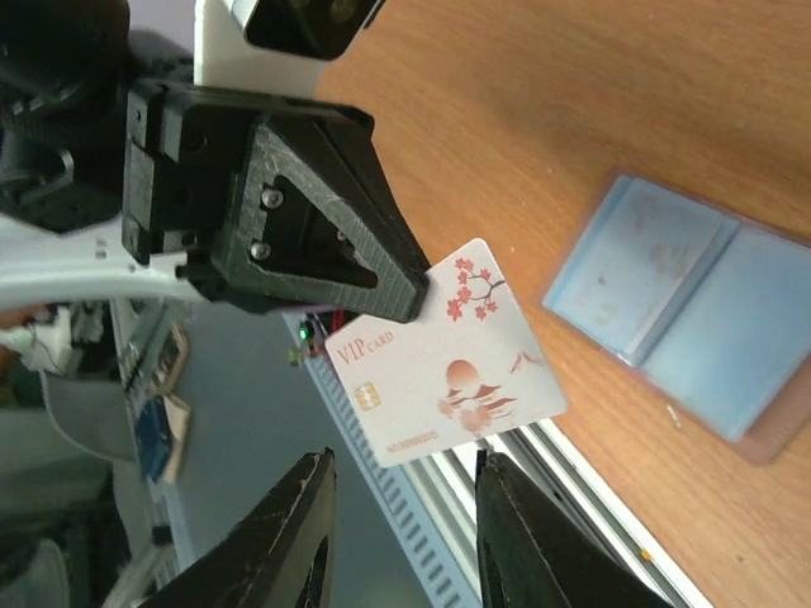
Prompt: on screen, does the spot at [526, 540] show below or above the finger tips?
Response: Below

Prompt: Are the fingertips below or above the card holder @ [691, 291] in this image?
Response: Below

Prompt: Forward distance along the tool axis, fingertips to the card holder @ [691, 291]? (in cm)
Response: 17.0 cm

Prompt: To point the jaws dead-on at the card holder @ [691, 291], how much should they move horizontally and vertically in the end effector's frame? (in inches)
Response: Right: 6.0 in; down: 1.5 in

